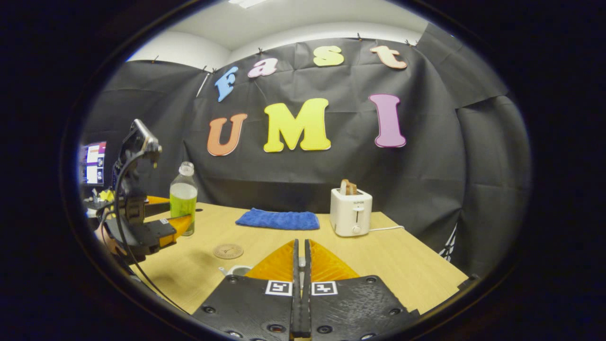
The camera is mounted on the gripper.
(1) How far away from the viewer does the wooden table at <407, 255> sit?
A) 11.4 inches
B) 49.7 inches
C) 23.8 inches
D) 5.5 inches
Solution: A
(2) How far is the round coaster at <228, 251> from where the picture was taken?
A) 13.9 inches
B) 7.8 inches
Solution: A
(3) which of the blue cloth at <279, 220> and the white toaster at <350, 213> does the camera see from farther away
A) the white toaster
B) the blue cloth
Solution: B
